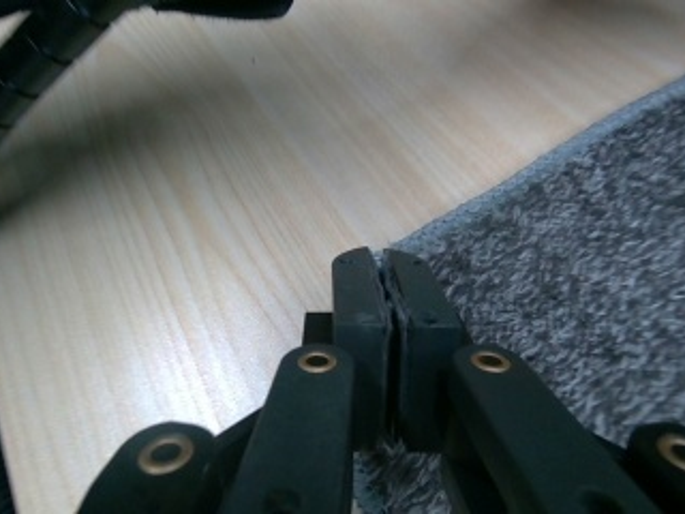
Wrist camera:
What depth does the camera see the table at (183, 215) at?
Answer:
0.145 m
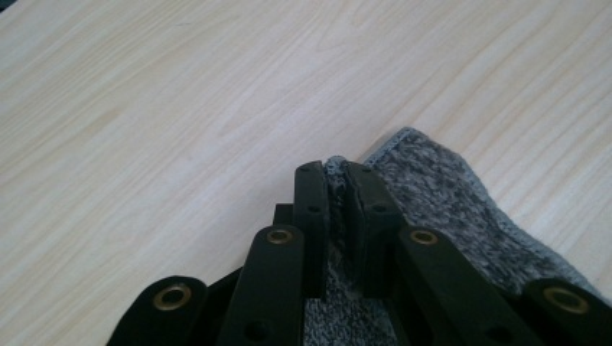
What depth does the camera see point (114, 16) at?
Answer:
0.201 m
